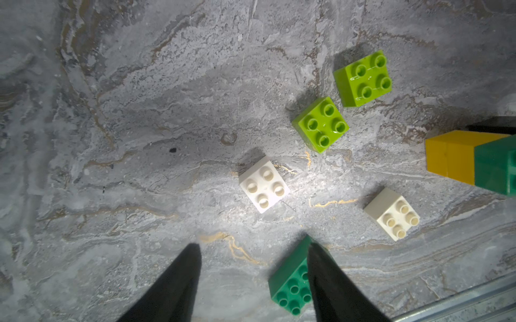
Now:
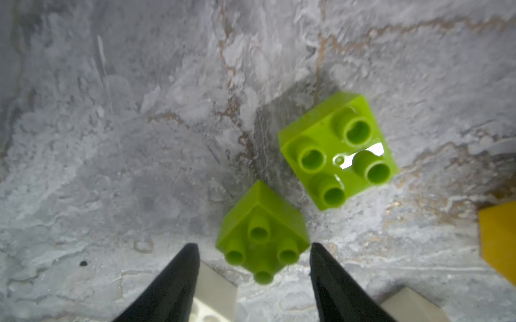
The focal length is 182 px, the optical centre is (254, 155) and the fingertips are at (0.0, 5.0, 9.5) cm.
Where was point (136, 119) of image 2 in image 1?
[260, 47]
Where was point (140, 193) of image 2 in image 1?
[243, 95]
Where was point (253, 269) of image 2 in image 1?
[321, 133]
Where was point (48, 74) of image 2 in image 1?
[218, 9]
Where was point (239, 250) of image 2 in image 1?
[317, 119]
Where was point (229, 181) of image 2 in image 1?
[301, 97]
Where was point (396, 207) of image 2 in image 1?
[383, 128]
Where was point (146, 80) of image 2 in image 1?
[273, 27]
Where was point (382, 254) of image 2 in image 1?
[374, 161]
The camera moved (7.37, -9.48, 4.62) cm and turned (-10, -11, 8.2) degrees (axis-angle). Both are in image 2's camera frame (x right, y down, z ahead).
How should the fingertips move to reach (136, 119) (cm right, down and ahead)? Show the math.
Same point in image 1: (260, 47)
Lens distortion: small
With the camera's turn undone = (260, 47) rotated by (10, 11, -8.2) degrees = (278, -6)
Disparity in x = 278 - 136 = 142 px
Pixels from centre = 278 - 254 = 24 px
Depth = (focal length * move right - pixels from centre * move ahead) / disparity = (182 * 7.37 - 24 * 4.62) / 142 = (1341.34 - 110.88) / 142 = 1230.46 / 142 = 8.7 cm
Right of the camera = (x - centre x) * depth / focal length = (136 - 254) * 8.7 / 182 = -5.6 cm
Down from the camera = (y - centre y) * depth / focal length = (119 - 155) * 8.7 / 182 = -1.7 cm
From the fingertips = (right, down, depth) - fingertips = (-5.6, -1.7, 8.7) - (0.0, 5.0, 9.5) = (-5.6, -6.7, -0.8) cm
Would closing now pinch that exact spot? no
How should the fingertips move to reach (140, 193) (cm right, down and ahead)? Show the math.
Same point in image 1: (243, 95)
Lens distortion: small
With the camera's turn undone = (243, 95) rotated by (10, 11, -8.2) degrees = (267, 57)
Disparity in y = 57 - 193 = -136 px
Pixels from centre = 57 - 155 = -98 px
Depth = (focal length * move down - pixels from centre * move ahead) / disparity = (182 * (-9.48) - (-98) * 4.62) / (-136) = (-1725.36 - (-452.76)) / (-136) = -1272.6 / (-136) = 9.4 cm
Right of the camera = (x - centre x) * depth / focal length = (140 - 254) * 9.4 / 182 = -5.9 cm
Down from the camera = (y - centre y) * depth / focal length = (193 - 155) * 9.4 / 182 = 2.0 cm
From the fingertips = (right, down, depth) - fingertips = (-5.9, 2.0, 9.4) - (0.0, 5.0, 9.5) = (-5.9, -3.0, -0.1) cm
Would closing now pinch that exact spot? no
